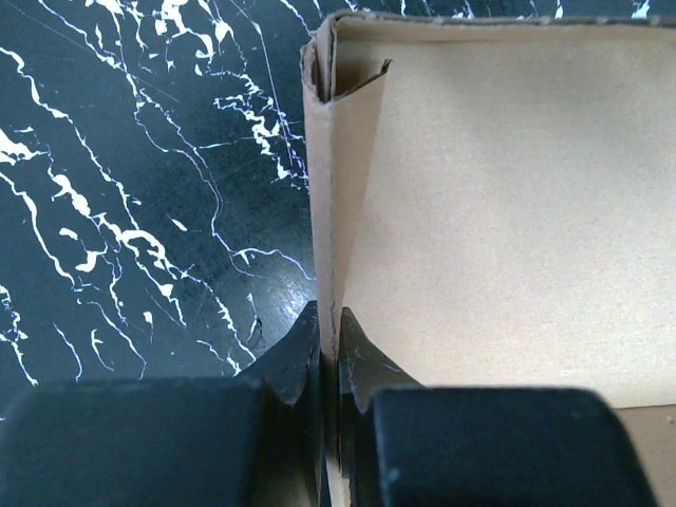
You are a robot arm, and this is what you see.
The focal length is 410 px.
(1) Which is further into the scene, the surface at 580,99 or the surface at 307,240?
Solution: The surface at 307,240.
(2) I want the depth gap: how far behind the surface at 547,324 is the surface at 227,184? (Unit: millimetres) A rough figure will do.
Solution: Approx. 39mm.
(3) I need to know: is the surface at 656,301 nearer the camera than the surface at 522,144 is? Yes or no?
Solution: No.
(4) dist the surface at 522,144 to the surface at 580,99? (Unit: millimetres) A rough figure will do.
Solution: Approx. 27mm.
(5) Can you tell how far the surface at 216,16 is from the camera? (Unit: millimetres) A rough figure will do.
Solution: Approx. 218mm.
